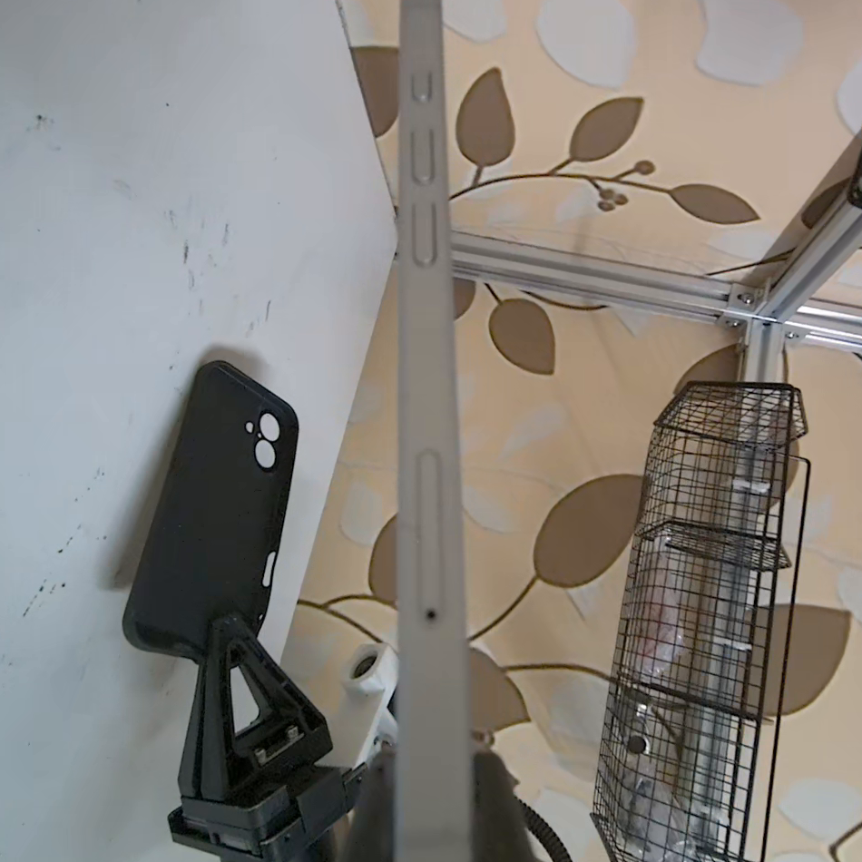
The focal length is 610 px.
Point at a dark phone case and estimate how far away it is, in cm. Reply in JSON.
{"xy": [225, 498], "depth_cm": 36.3}
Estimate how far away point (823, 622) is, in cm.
59.4
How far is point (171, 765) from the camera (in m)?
0.406
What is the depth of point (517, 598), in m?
0.633
